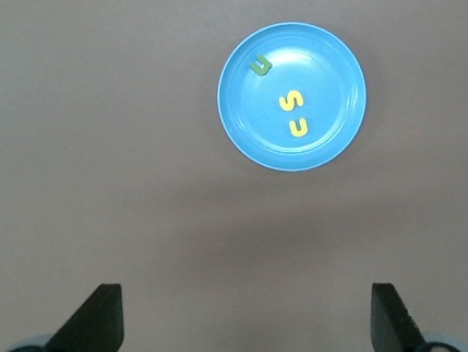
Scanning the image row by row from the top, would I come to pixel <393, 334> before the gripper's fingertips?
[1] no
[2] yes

[1]

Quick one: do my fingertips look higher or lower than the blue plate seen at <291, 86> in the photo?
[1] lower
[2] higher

[1]

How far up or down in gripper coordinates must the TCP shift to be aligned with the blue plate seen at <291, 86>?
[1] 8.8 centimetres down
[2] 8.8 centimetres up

[2]

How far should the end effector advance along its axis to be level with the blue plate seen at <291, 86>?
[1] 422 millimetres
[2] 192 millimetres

[1]

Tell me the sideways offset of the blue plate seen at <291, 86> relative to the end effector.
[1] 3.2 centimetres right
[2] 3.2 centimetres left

[1]

